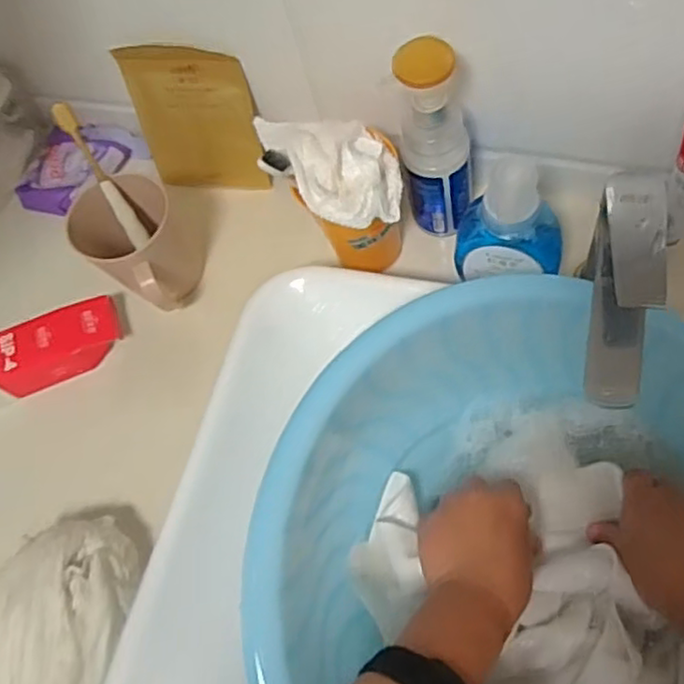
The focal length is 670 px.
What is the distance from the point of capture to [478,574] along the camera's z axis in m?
0.425

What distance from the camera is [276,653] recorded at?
1.289ft

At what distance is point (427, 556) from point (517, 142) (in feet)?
1.216

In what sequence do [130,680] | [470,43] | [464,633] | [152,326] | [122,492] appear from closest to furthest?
[464,633], [130,680], [470,43], [152,326], [122,492]

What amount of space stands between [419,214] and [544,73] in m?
0.168

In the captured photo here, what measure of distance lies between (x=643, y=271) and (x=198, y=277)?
1.318 feet

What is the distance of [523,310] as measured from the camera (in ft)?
1.552

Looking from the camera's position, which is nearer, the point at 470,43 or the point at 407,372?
the point at 407,372

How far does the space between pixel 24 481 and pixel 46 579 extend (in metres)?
0.226

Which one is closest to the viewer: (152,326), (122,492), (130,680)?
(130,680)

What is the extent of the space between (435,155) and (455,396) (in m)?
0.197

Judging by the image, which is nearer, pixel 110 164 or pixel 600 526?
pixel 600 526

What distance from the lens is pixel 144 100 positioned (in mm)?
625

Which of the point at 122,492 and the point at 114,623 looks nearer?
the point at 114,623

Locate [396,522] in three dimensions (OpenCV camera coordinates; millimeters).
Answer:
(43, 130, 504)

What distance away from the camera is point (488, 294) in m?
0.467

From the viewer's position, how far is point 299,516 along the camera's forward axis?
0.428m

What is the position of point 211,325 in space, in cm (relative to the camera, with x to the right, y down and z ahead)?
(-11.9, -1.8, 65.6)

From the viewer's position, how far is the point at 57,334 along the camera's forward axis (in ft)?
2.023

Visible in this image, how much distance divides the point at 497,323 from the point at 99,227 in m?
0.337

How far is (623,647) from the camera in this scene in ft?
1.381

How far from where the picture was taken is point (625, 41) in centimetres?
52.0

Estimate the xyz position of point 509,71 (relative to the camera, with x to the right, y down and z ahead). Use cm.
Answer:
(15.0, -24.2, 56.5)
